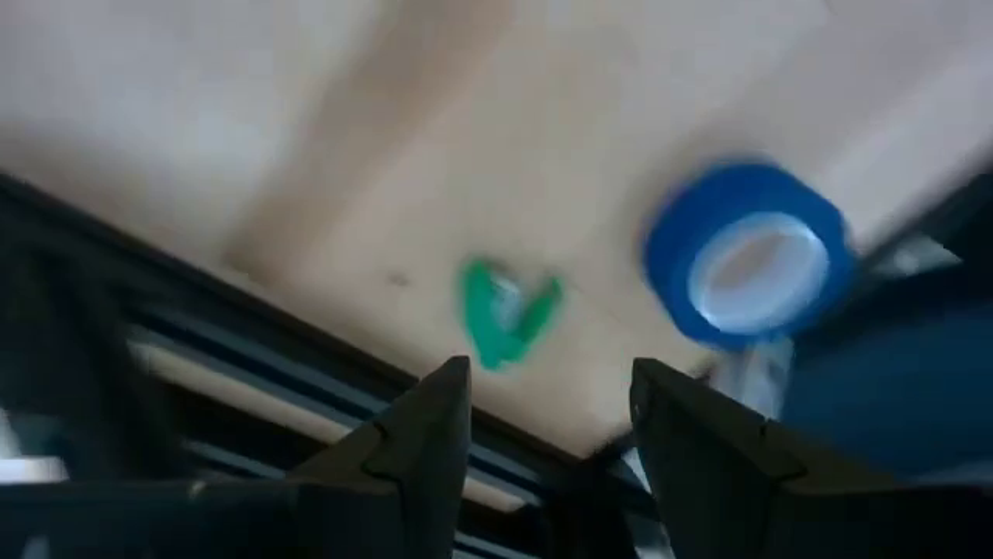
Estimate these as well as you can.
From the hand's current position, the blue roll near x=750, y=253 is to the right.
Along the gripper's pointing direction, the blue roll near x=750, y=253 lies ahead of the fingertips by 5.8 centimetres.
